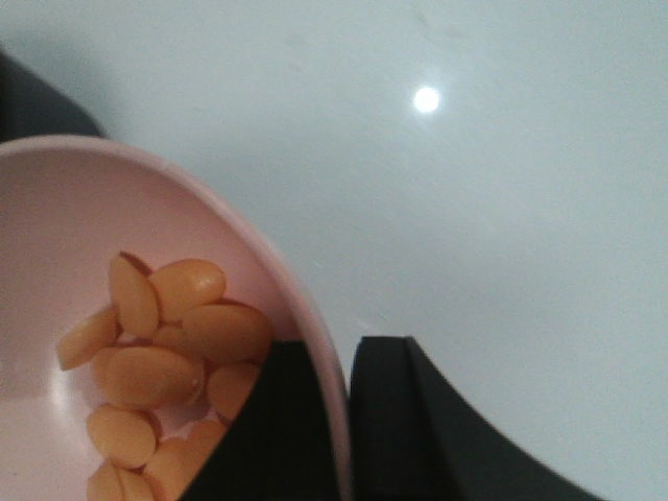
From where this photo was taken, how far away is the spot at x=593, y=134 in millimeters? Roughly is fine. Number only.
249
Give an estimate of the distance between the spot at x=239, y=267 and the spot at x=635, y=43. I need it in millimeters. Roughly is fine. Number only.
232
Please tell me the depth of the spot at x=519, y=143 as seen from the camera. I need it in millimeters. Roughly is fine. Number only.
255
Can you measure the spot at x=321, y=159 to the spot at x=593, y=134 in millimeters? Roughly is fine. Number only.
134
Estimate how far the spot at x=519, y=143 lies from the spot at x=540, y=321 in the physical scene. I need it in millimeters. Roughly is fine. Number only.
88
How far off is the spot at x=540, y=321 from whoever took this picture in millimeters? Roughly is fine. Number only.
229
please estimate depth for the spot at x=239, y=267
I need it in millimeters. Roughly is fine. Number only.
142
